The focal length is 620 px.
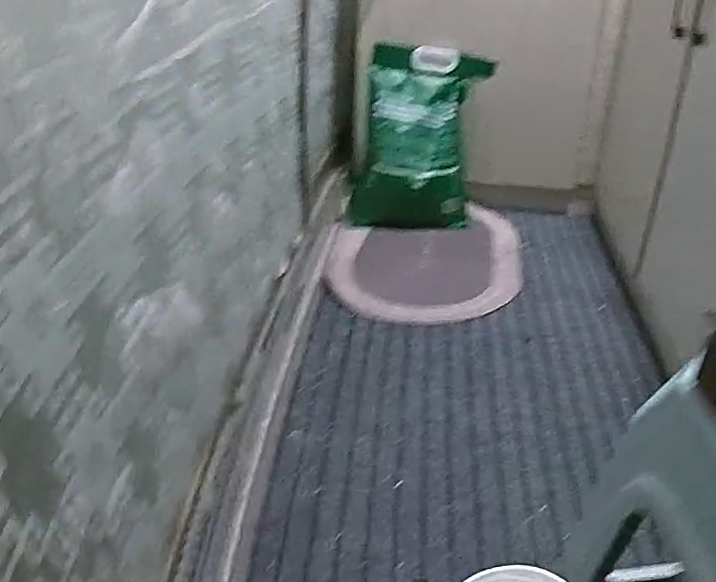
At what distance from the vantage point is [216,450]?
0.64 meters

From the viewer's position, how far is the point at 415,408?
2.859 ft

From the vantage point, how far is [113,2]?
0.38m

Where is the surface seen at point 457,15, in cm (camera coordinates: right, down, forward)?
(18.1, -62.5, 128.3)

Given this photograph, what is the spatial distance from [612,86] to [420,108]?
1.447 ft

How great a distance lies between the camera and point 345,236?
1.33m

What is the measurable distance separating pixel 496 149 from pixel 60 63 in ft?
4.02

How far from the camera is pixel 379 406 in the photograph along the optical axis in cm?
88.0

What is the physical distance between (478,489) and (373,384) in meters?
0.25

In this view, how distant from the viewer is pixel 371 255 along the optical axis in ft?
4.19

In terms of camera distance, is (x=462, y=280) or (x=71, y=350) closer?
(x=71, y=350)

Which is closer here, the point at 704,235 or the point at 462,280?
the point at 704,235

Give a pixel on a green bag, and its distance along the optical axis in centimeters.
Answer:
(414, 136), 132.2 centimeters

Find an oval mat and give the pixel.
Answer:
(422, 275)

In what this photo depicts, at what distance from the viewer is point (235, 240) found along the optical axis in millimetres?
720

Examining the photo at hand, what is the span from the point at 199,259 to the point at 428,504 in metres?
0.40

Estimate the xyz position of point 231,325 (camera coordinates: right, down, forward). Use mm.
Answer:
(-147, 35, 713)

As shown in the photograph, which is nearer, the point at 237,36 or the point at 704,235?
the point at 237,36

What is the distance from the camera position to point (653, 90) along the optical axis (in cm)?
102.7
